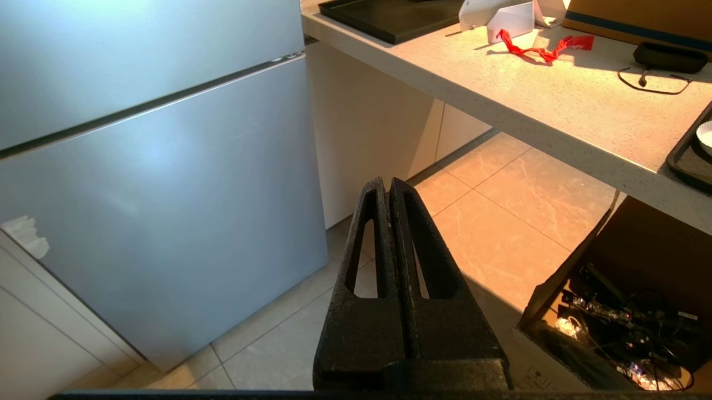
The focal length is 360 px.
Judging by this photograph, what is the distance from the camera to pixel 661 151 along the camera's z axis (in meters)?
0.429

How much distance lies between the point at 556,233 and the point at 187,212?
1.267 m

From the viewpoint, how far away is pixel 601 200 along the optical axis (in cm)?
145.2

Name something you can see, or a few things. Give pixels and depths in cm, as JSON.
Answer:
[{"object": "white speckled desk", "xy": [556, 111], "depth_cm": 49.3}, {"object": "beige tiled floor", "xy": [500, 221], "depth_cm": 141.2}]

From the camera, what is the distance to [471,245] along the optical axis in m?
1.338

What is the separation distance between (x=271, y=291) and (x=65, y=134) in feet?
2.380

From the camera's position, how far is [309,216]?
3.504 ft

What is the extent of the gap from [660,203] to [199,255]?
0.878 m

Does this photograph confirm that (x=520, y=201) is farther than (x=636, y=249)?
Yes

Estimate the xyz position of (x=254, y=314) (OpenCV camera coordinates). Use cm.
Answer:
(-34.0, 37.4, 118.6)

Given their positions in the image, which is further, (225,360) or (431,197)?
(431,197)

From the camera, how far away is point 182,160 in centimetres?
71.4

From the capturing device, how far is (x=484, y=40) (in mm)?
664

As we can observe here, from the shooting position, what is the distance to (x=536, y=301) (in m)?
0.903

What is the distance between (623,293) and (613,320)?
169mm

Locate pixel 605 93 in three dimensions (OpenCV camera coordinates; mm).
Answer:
(369, -161, 527)

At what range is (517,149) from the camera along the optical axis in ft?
5.622

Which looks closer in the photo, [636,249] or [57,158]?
[57,158]
